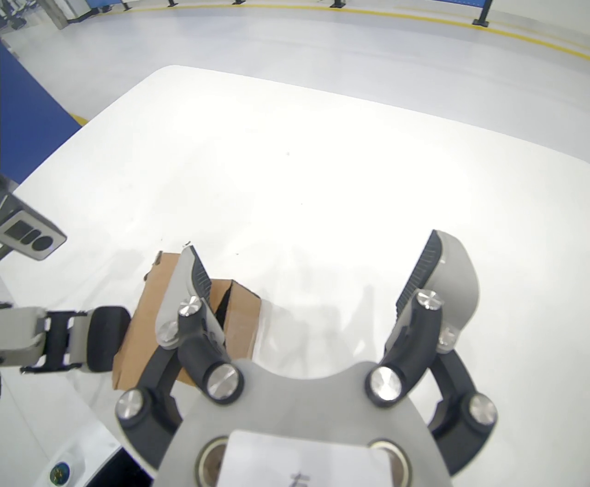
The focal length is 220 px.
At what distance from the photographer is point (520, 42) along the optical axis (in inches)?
67.41

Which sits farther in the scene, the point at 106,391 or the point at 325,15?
the point at 325,15

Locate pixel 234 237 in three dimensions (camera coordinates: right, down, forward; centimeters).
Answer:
(-9.0, 0.5, 29.8)

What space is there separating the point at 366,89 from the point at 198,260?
72.71 inches

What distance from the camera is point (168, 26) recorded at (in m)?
2.65

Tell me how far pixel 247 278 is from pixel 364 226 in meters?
0.16

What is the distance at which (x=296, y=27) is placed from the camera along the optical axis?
216.9 centimetres

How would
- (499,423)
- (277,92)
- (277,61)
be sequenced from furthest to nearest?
(277,61) → (277,92) → (499,423)

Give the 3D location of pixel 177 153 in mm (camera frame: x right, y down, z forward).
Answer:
(-229, -147, 395)

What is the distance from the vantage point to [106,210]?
345 mm

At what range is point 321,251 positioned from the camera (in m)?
0.28

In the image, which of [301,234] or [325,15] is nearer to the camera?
[301,234]

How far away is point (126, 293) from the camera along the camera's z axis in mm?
273

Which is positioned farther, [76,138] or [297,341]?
[76,138]

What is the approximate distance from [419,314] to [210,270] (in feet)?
0.85

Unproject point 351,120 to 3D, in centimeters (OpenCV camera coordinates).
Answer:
(8.9, -20.2, 39.2)

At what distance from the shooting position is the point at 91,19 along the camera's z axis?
3.45m

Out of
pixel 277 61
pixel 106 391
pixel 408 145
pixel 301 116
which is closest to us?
pixel 106 391

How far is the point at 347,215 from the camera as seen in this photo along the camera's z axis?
0.988 ft

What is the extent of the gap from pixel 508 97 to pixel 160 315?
213.6cm

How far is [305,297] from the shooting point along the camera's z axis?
0.25 metres

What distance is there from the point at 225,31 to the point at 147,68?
95.1cm

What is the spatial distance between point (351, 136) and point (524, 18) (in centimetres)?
298.2
